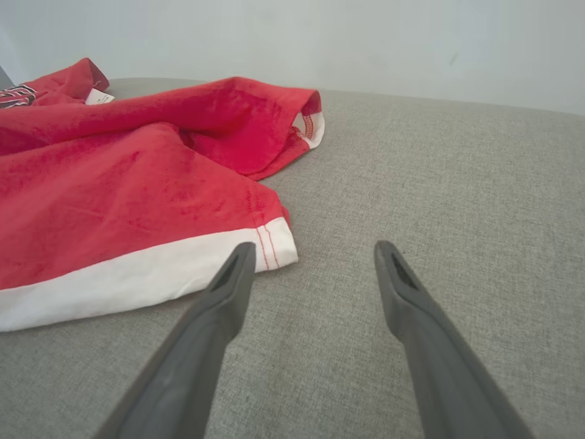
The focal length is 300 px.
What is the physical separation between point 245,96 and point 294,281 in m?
0.138

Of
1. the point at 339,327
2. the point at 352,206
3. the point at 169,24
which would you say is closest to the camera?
the point at 339,327

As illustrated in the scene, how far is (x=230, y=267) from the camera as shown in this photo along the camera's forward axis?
9.9 cm

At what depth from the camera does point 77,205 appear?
0.176m

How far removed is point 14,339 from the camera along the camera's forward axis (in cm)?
17.2

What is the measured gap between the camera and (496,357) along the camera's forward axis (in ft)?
0.377

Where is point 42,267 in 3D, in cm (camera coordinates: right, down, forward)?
(-13.4, 2.6, 17.1)

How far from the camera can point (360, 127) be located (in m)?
0.256

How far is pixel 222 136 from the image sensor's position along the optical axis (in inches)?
9.35

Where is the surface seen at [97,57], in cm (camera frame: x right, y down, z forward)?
(-44.6, -37.2, 71.4)

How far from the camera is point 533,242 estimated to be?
14.6 centimetres

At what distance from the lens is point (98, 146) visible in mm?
219

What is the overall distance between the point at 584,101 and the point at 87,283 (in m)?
0.548

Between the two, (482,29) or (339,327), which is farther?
(482,29)

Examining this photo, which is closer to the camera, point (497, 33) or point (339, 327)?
point (339, 327)

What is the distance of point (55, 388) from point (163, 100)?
180 millimetres

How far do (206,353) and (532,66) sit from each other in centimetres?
48.4

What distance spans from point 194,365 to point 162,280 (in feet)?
0.309

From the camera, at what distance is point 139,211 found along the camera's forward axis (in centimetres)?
16.7

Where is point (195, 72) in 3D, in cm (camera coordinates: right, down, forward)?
(-19.3, -29.3, 61.2)

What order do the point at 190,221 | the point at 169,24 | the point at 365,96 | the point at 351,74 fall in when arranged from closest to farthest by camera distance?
the point at 190,221 → the point at 365,96 → the point at 351,74 → the point at 169,24

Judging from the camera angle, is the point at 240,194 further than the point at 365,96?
No

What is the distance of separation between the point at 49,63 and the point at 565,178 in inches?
42.92
